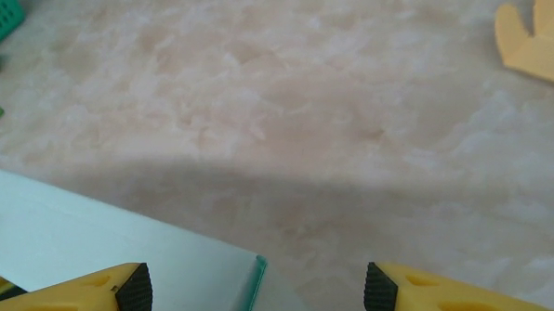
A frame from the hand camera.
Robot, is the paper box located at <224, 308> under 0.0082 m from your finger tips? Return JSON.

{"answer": false}

